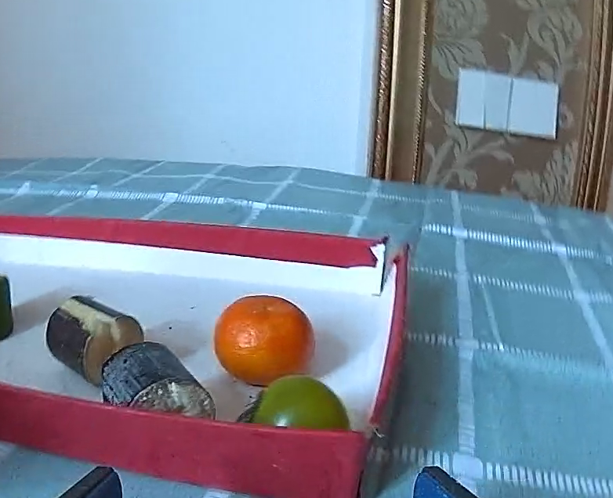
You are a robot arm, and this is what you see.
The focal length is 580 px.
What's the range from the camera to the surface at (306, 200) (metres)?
approx. 0.567 metres
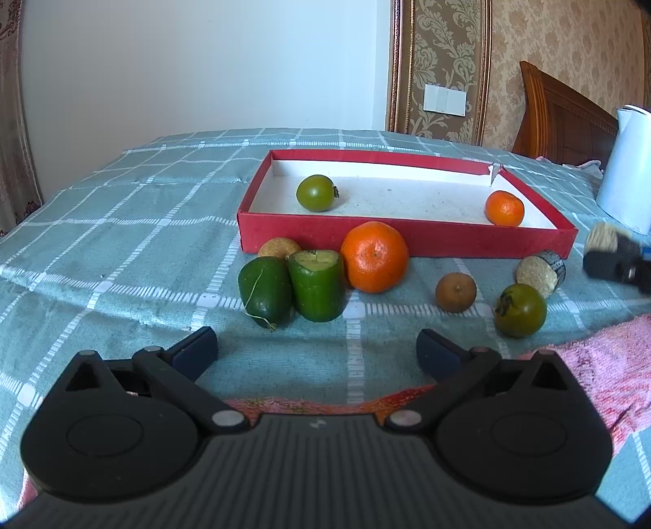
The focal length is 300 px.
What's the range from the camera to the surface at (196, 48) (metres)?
approx. 0.676 metres
